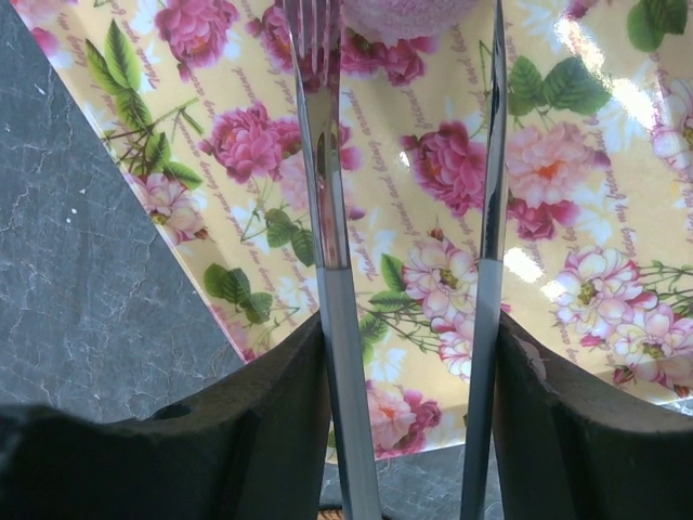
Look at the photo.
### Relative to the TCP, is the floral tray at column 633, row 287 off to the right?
Yes

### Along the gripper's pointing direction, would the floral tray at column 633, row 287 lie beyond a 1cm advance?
Yes

